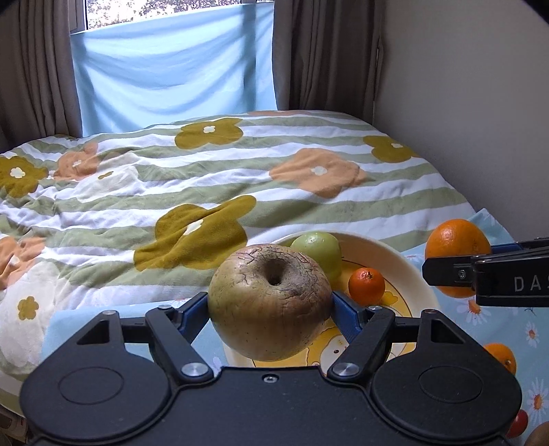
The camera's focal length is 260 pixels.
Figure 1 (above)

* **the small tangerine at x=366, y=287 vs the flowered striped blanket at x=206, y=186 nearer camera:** the small tangerine
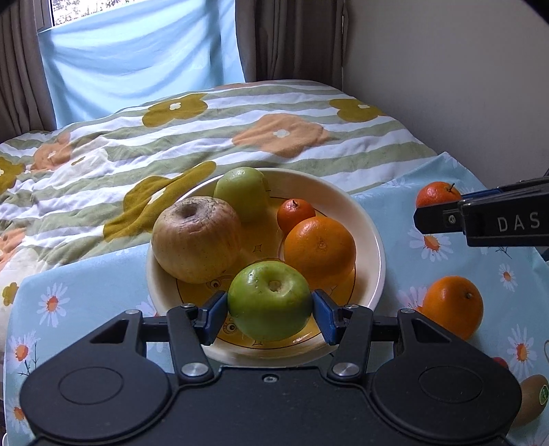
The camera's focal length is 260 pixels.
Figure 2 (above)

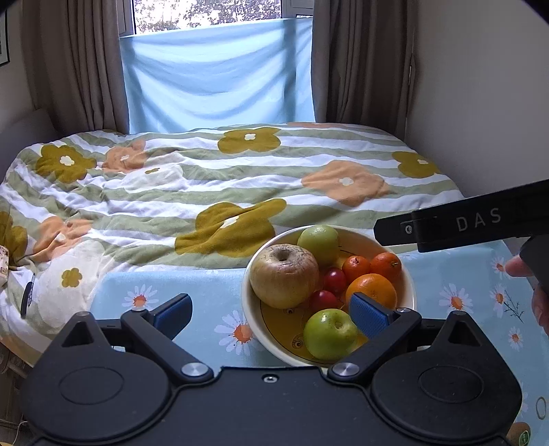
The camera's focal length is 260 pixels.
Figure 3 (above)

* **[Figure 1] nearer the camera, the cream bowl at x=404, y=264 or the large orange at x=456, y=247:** the large orange
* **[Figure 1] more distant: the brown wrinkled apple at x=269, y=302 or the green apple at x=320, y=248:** the green apple
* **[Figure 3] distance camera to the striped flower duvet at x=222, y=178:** 85.9 centimetres
